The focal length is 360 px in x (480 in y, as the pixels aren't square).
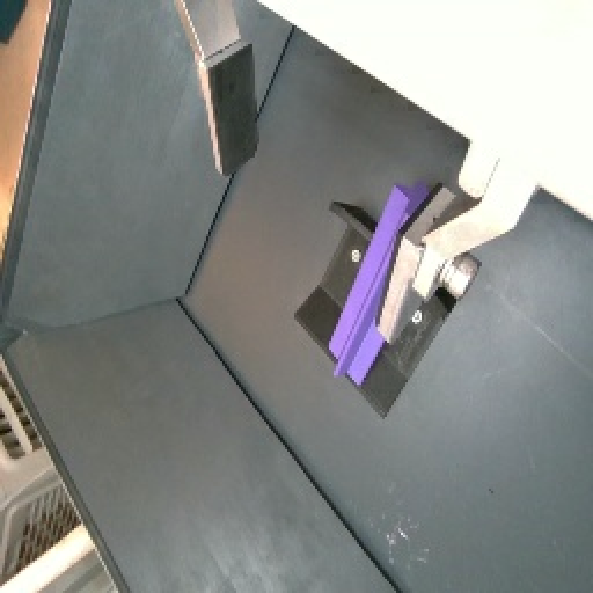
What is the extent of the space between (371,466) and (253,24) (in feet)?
1.25

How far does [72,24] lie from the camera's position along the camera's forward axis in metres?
0.36

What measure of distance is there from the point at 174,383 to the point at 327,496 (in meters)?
0.22

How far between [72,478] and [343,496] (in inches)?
12.64

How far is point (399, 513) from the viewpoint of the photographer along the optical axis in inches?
15.11

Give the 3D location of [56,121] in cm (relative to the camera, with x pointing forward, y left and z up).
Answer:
(39.8, 25.9, 14.6)

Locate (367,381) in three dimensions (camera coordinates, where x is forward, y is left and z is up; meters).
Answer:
(0.358, -0.077, -0.063)

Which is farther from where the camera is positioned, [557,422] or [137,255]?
[137,255]

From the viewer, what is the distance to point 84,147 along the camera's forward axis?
412 mm

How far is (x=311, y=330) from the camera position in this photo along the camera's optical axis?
376mm

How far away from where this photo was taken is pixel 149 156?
1.392 ft

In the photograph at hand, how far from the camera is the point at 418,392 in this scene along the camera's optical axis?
36.4cm

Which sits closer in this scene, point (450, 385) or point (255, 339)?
point (450, 385)

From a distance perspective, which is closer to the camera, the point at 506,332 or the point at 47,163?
the point at 506,332

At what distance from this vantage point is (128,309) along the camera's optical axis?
19.79 inches

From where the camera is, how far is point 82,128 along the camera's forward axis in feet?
1.33

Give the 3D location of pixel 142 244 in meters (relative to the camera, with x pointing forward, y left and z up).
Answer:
(0.467, 0.191, 0.051)

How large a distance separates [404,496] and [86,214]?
1.457 ft

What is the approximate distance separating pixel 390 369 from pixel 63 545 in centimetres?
44.5

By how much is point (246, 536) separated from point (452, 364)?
26.2 centimetres

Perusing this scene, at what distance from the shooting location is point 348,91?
0.37 metres

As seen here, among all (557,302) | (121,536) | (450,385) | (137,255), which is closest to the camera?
(557,302)

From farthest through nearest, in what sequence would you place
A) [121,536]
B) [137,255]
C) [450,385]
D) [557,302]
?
[137,255]
[121,536]
[450,385]
[557,302]
